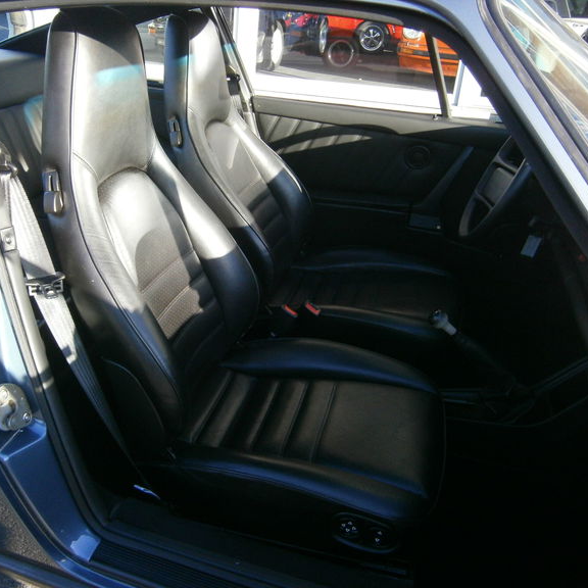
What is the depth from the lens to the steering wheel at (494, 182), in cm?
176.9
